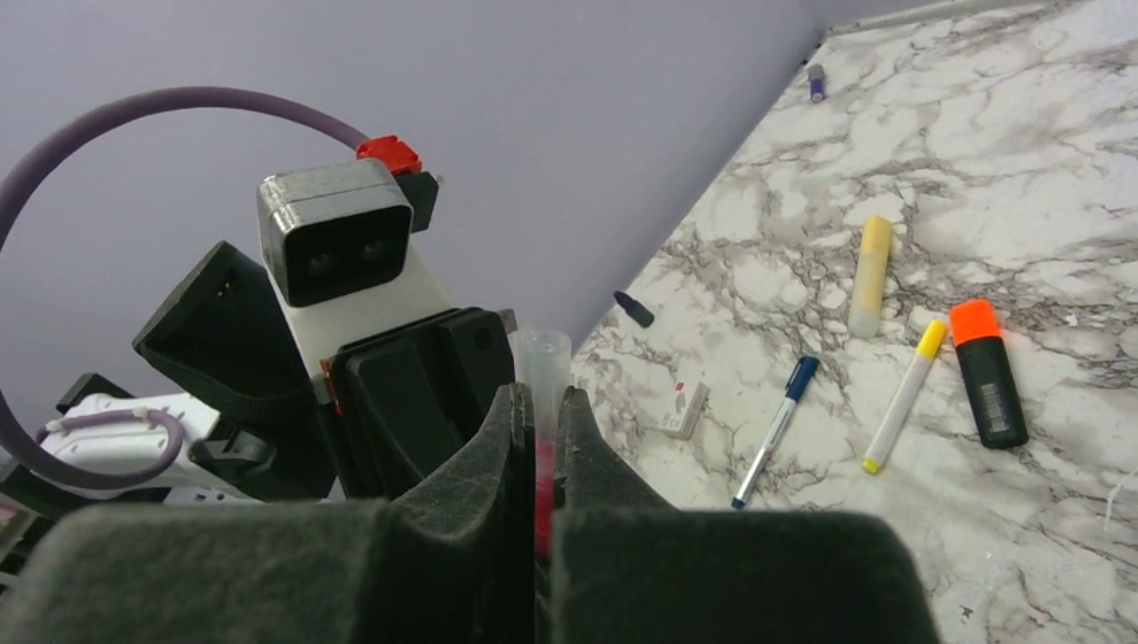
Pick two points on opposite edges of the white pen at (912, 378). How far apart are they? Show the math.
Physical size ≈ 12.4 cm
Opposite edges: (868, 472), (940, 321)
Size in the image = √((940 - 868)² + (472 - 321)²) = 167 px
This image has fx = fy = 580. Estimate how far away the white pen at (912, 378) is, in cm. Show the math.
Depth = focal length · physical size / size in the image = 580 · 12.4 / 167 = 43.1 cm
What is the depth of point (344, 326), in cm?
20.3
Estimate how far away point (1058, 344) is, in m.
0.364
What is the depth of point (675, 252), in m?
0.738
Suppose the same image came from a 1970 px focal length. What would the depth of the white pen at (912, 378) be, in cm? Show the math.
Depth = focal length · physical size / size in the image = 1970 · 12.4 / 167 = 146.3 cm
